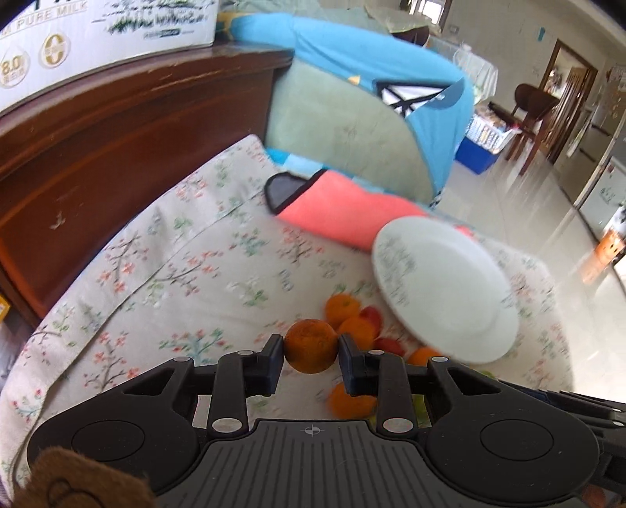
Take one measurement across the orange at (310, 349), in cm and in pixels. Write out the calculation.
Real span ≈ 2.6 cm
Edges: (310, 319), (310, 373)
Apparent span = 373 − 319 = 54 px
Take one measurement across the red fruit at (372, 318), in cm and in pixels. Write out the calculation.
Real span ≈ 2.5 cm
Edges: (364, 307), (381, 329)
Apparent span = √((381 − 364)² + (329 − 307)²) = 28 px
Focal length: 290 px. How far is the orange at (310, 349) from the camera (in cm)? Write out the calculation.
Depth = focal length × real span / apparent span = 290 × 2.6 / 54 = 14.0 cm
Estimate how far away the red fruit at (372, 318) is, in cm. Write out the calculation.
Depth = focal length × real span / apparent span = 290 × 2.5 / 28 = 25.9 cm
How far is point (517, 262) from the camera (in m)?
0.405
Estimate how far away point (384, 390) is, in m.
0.077
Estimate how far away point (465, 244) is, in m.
0.363
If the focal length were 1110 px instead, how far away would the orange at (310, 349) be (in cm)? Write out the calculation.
Depth = focal length × real span / apparent span = 1110 × 2.6 / 54 = 53.4 cm
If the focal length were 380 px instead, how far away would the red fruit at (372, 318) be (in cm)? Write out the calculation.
Depth = focal length × real span / apparent span = 380 × 2.5 / 28 = 33.9 cm
